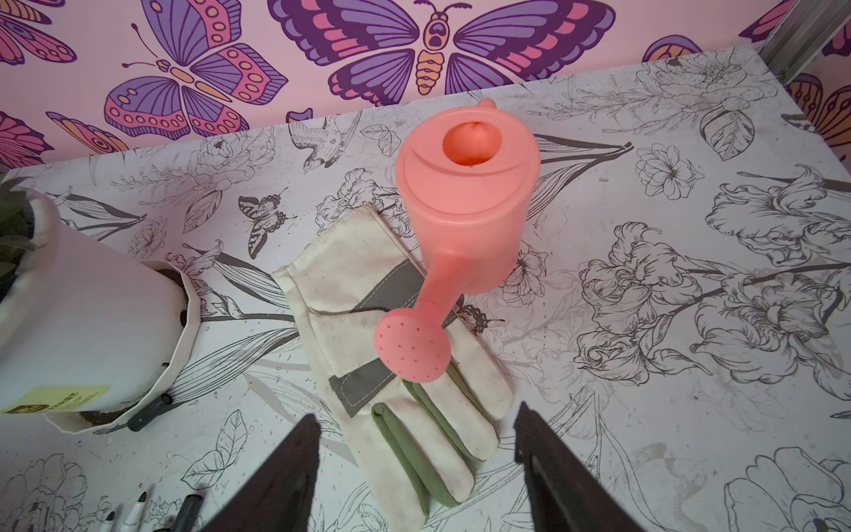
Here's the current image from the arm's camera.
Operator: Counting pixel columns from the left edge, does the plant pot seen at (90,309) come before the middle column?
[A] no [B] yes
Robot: [B]
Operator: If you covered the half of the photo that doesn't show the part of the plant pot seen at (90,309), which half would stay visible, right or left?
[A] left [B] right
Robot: [A]
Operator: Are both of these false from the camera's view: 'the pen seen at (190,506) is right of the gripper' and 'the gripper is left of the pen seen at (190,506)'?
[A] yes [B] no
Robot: [A]
